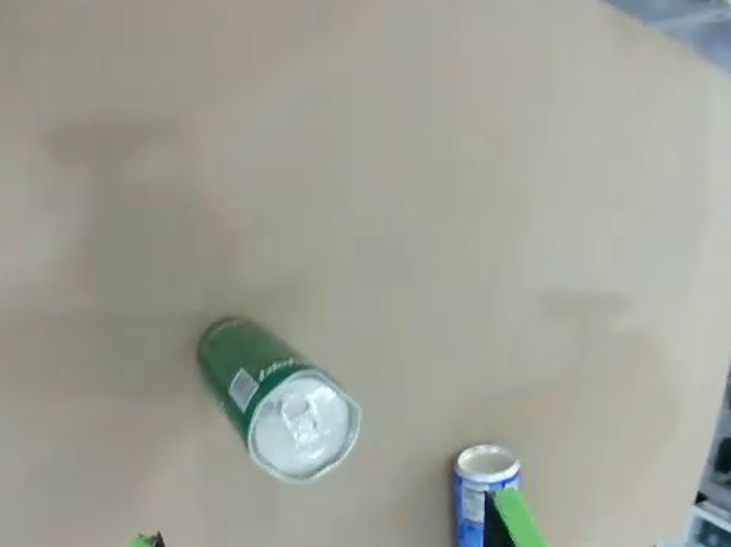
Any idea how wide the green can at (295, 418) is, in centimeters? 4.3
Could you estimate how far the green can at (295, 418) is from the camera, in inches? 9.9
